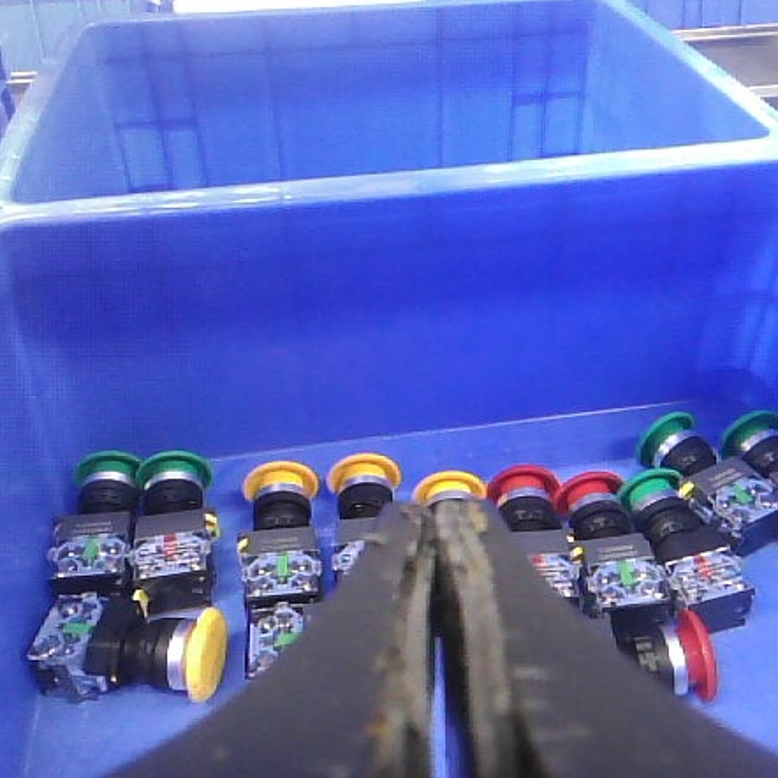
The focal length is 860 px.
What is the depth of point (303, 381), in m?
0.462
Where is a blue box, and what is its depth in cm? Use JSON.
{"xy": [187, 102], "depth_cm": 66.5}
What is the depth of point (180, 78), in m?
0.654
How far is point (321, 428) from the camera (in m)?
0.483
